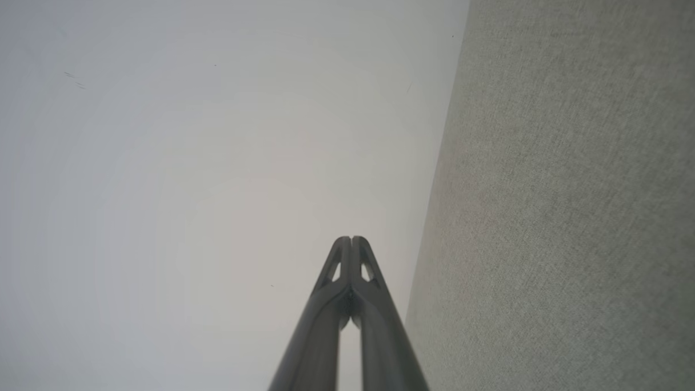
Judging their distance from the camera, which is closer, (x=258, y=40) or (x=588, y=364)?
(x=588, y=364)

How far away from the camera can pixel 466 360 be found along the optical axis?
0.907 feet

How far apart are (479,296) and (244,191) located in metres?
0.505

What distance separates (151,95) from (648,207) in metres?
0.651

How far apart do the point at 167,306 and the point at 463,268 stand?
791 mm

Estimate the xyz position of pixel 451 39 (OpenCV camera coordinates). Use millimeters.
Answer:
(183, -274, 489)

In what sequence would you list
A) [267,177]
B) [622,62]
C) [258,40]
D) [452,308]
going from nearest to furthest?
[622,62]
[452,308]
[258,40]
[267,177]

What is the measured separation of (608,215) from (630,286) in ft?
0.109

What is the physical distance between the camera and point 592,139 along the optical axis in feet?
0.456

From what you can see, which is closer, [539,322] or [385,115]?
[539,322]

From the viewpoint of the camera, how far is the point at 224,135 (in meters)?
0.549

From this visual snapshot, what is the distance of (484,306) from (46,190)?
837 mm

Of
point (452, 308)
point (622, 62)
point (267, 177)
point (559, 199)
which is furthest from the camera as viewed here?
point (267, 177)

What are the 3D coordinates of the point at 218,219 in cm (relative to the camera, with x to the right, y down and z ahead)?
(-29.1, 5.5, 63.4)

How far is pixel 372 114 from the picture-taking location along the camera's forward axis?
554 mm

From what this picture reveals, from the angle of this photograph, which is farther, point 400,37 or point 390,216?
point 390,216

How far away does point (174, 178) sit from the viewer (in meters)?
0.582

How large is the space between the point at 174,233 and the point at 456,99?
645 millimetres

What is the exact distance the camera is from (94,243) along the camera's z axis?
64.8 cm

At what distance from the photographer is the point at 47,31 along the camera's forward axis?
1.463 feet

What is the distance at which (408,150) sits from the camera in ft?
1.938

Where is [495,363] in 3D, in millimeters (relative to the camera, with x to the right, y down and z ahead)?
(120, 137, 225)

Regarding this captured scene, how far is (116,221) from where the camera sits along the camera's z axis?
0.622m
